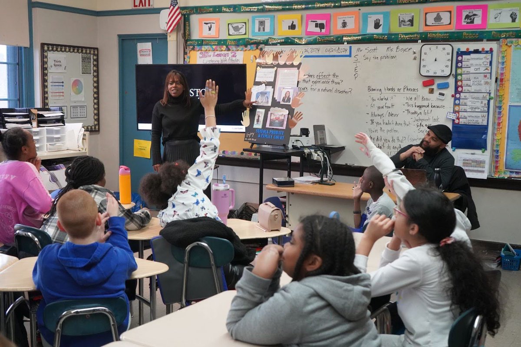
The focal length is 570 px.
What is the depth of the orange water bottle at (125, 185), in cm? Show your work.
Edges: (125, 165), (125, 204)
Actual size ≈ 26.7 cm
Apparent size = 204 − 165 = 39 px
Distance from the camera = focal length × actual size ÷ apparent size = 570 × 26.7 ÷ 39 = 390.2 cm
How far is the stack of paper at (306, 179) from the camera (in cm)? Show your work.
Edges: (293, 179), (320, 179)
Actual size ≈ 23.7 cm
Apparent size = 320 − 293 = 27 px
Distance from the camera = focal length × actual size ÷ apparent size = 570 × 23.7 ÷ 27 = 500.3 cm
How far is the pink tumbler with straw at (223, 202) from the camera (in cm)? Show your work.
Edges: (224, 175), (224, 224)
Actual size ≈ 31.1 cm
Apparent size = 224 − 175 = 49 px
Distance from the camera = focal length × actual size ÷ apparent size = 570 × 31.1 ÷ 49 = 361.8 cm
